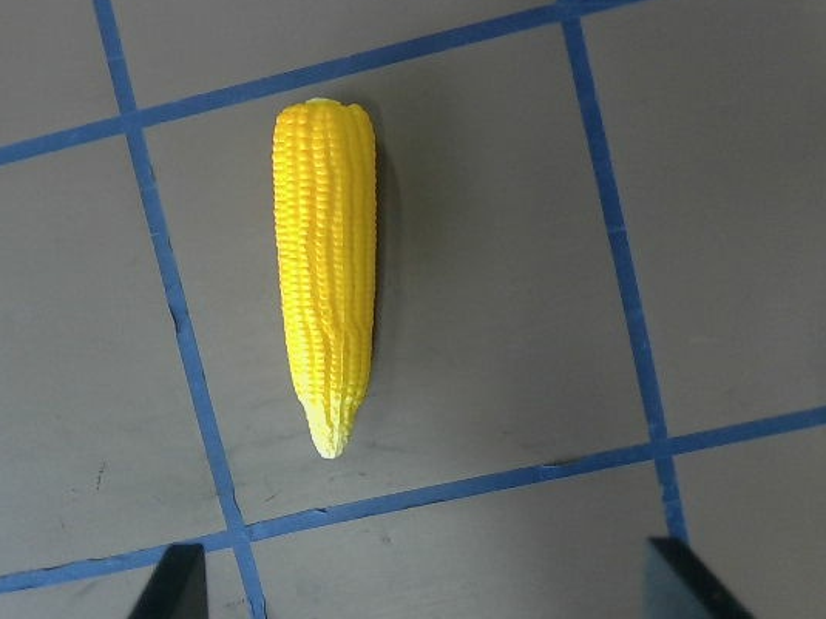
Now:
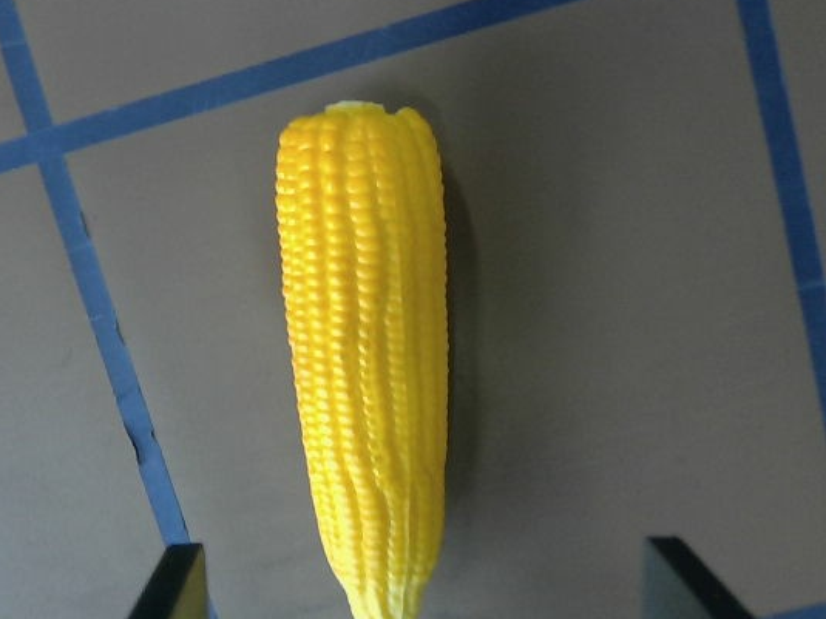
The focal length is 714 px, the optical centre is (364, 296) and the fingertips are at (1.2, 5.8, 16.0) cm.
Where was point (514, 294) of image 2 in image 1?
[424, 227]
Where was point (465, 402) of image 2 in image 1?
[391, 300]
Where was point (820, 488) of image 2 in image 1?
[625, 366]
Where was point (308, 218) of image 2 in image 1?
[289, 164]
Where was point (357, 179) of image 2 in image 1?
[318, 141]
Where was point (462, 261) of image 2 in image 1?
[391, 205]
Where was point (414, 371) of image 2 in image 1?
[349, 259]
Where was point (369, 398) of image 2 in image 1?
[321, 274]
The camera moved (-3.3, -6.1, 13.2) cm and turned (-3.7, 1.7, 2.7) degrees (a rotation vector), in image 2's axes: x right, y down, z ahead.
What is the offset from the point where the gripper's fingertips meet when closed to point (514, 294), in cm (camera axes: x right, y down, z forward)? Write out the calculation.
Same point in image 1: (424, 227)
Lens distortion: small
Corrected for the turn = (424, 227) rotated by (3.7, -1.7, -2.7) degrees = (399, 178)
Parallax in y = 178 - 294 = -116 px
Pixels from centre = 178 - 296 = -118 px
Depth = (focal length × move down - pixels from centre × move ahead) / parallax = (714 × (-6.1) - (-118) × 13.2) / (-116) = (-4355.4 - (-1557.6)) / (-116) = -2797.8 / (-116) = 24.1 cm
Right of the camera = (x - centre x) × depth / focal length = (514 - 364) × 24.1 / 714 = 5.1 cm
Down from the camera = (y - centre y) × depth / focal length = (294 - 296) × 24.1 / 714 = -0.1 cm
From the fingertips = (right, down, depth) - fingertips = (5.1, -0.1, 24.1) - (1.2, 5.8, 16.0) = (3.9, -5.9, 8.1) cm
Between the fingers? no
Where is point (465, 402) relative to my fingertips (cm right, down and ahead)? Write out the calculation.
Same point in image 1: (391, 300)
Lens distortion: small
Corrected for the turn = (391, 300) rotated by (3.7, -1.7, -2.7) degrees = (369, 253)
Parallax in y = 253 - 402 = -149 px
Pixels from centre = 253 - 296 = -43 px
Depth = (focal length × move down - pixels from centre × move ahead) / parallax = (714 × (-6.1) - (-43) × 13.2) / (-149) = (-4355.4 - (-567.6)) / (-149) = -3787.8 / (-149) = 25.4 cm
Right of the camera = (x - centre x) × depth / focal length = (465 - 364) × 25.4 / 714 = 3.6 cm
Down from the camera = (y - centre y) × depth / focal length = (402 - 296) × 25.4 / 714 = 3.8 cm
From the fingertips = (right, down, depth) - fingertips = (3.6, 3.8, 25.4) - (1.2, 5.8, 16.0) = (2.4, -2.0, 9.4) cm
Between the fingers? no
